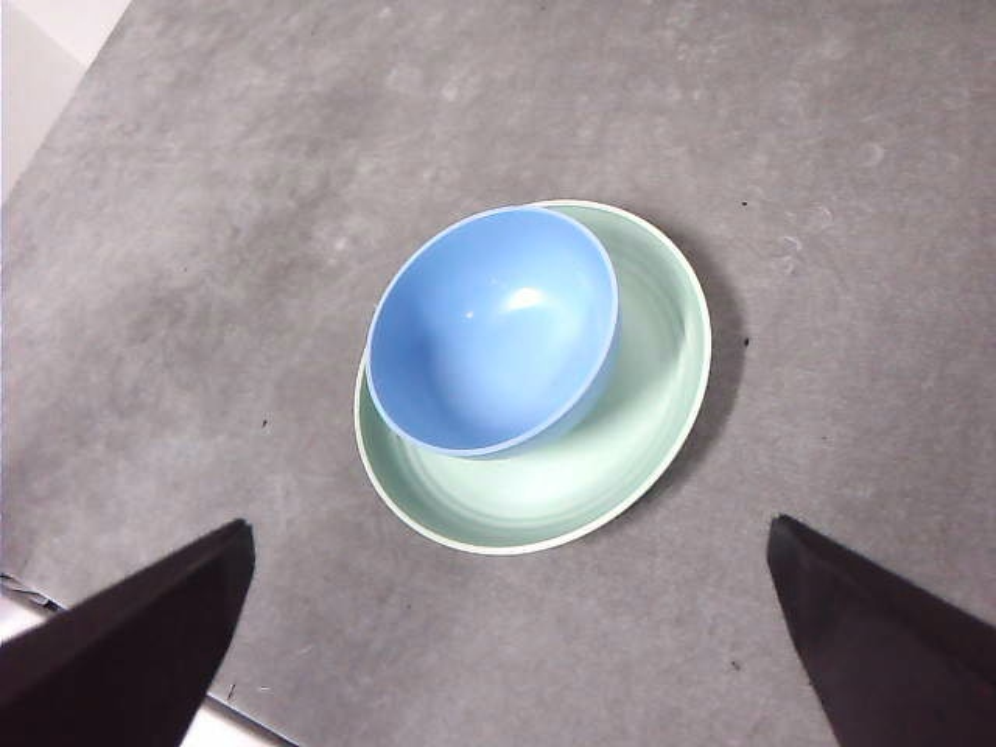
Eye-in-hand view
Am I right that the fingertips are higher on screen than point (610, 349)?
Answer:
No.
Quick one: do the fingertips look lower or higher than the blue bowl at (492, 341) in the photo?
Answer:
Lower.
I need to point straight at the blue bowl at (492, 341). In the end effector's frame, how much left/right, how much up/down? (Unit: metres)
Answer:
Left by 0.011 metres, then down by 0.057 metres.
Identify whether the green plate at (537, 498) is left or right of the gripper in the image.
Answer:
Right.
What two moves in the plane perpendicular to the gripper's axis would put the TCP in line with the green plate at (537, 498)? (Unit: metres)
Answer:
Right by 0.013 metres, then down by 0.116 metres.
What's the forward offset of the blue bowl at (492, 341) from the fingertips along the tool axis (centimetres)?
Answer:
Roughly 27.7 centimetres.
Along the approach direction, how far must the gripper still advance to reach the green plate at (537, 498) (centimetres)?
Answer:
Roughly 20.3 centimetres.
